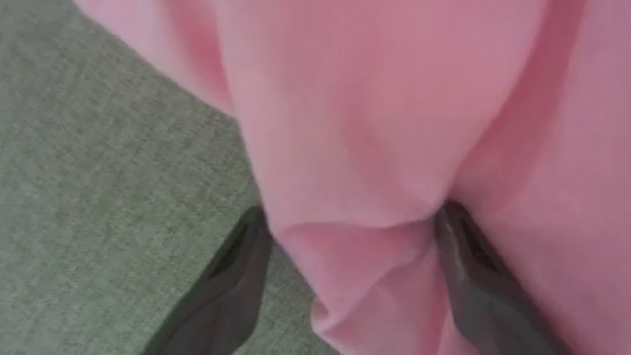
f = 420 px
How far does point (21, 132) sit from point (118, 107) (centimeters)?
3.2 centimetres
What's nearer the camera in this picture, point (118, 107) or point (19, 332)?
Point (118, 107)
Does point (166, 298) sit beyond the 30 centimetres mark from the camera? Reply YES or NO.
NO
Quick one: depth of point (21, 132) (centimeters)?
12.9 centimetres
So how far is point (228, 191) from point (163, 254) (centimeters)?
2.7 centimetres
